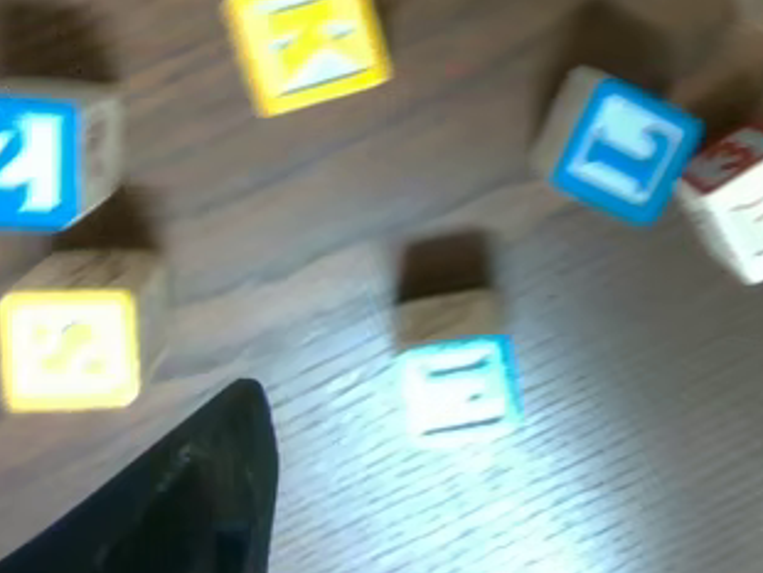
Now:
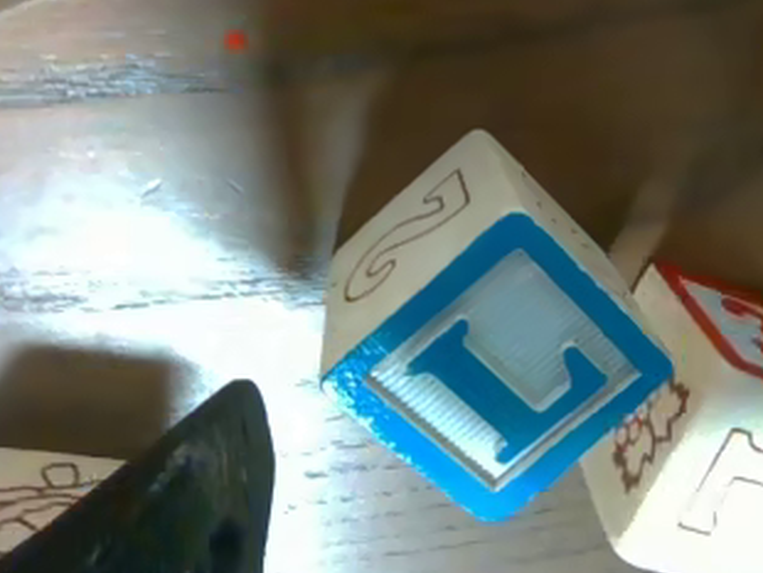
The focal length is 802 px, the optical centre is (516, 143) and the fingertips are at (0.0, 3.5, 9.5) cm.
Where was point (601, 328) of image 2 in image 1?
[660, 116]
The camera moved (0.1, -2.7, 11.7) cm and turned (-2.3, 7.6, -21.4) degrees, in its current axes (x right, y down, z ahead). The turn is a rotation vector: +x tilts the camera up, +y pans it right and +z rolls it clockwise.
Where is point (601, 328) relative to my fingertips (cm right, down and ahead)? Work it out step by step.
Match in image 1: (660, 116)
Lens distortion: small
With the camera's turn undone = (660, 116) rotated by (2.3, -7.6, 21.4) degrees = (560, 119)
Shift in y = 119 − 328 = -209 px
Pixels from centre = 119 − 143 = -24 px
Depth = (focal length × move down − pixels from centre × move ahead) ÷ shift = (802 × (-2.7) − (-24) × 11.7) ÷ (-209) = (-2165.4 − (-280.8)) ÷ (-209) = -1884.6 ÷ (-209) = 9.0 cm
Right of the camera = (x − centre x) × depth ÷ focal length = (601 − 516) × 9.0 ÷ 802 = 1.0 cm
Down from the camera = (y − centre y) × depth ÷ focal length = (328 − 143) × 9.0 ÷ 802 = 2.1 cm
From the fingertips = (right, down, depth) − fingertips = (1.0, 2.1, 9.0) − (0.0, 3.5, 9.5) = (1.0, -1.4, -0.5) cm
If I closed now, would that point be between the fingertips? maybe
